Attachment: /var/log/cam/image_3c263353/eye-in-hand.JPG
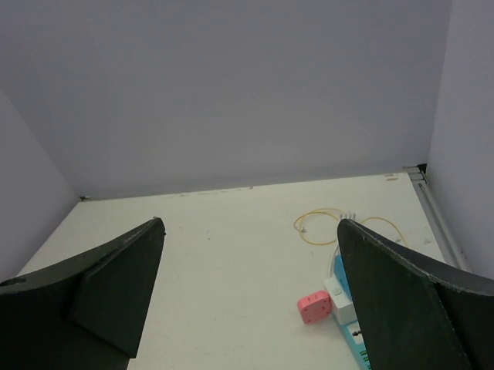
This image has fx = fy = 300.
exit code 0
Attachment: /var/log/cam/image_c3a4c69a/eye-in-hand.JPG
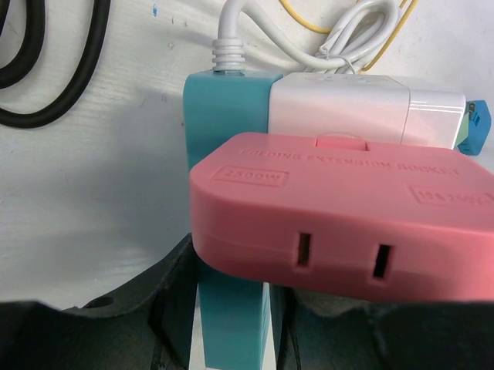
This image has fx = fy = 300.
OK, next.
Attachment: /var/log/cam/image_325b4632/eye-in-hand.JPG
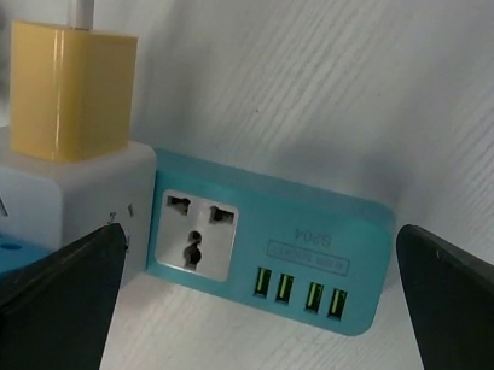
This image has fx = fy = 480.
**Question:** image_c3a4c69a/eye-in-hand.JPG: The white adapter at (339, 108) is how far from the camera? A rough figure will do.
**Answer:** About 9 centimetres.

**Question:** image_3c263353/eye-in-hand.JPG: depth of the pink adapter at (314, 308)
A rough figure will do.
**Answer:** The camera is 52 centimetres from the pink adapter at (314, 308).

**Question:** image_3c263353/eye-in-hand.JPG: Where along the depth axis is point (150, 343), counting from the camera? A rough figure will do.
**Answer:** The depth is 61 centimetres.

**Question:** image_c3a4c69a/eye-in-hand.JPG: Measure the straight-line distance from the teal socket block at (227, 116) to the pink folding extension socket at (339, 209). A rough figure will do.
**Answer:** Roughly 6 centimetres.

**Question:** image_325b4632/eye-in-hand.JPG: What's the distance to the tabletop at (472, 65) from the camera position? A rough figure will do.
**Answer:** 18 centimetres from the camera.

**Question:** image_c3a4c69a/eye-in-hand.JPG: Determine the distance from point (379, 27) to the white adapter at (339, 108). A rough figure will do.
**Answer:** About 22 centimetres, straight-line.

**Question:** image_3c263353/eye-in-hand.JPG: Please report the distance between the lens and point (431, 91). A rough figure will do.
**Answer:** Estimated at 72 centimetres.

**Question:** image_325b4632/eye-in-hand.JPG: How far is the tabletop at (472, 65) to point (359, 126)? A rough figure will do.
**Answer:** About 5 centimetres.

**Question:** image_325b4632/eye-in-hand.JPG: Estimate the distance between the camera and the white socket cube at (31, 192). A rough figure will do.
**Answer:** Roughly 15 centimetres.

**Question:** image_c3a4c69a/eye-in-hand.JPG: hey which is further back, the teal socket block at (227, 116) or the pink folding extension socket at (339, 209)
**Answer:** The teal socket block is the farther one.

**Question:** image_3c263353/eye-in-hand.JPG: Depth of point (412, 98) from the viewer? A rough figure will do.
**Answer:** 74 centimetres or so.

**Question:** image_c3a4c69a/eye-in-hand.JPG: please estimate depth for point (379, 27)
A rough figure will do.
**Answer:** I'd say 26 centimetres.

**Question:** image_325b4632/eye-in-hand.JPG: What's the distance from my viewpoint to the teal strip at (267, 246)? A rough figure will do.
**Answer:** The depth is 19 centimetres.

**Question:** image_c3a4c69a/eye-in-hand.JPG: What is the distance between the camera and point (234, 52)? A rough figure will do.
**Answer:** About 11 centimetres from the camera.

